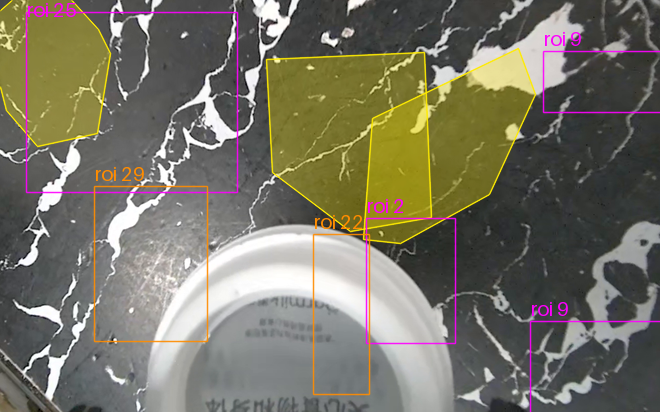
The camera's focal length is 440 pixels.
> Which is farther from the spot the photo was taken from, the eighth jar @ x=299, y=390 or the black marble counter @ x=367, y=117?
It would be the black marble counter.
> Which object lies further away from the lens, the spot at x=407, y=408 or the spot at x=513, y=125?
The spot at x=513, y=125.
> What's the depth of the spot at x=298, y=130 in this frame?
Roughly 17.1 cm.
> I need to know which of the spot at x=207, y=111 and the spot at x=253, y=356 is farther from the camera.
Probably the spot at x=207, y=111.
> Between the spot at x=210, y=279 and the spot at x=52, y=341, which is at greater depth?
My answer is the spot at x=52, y=341.
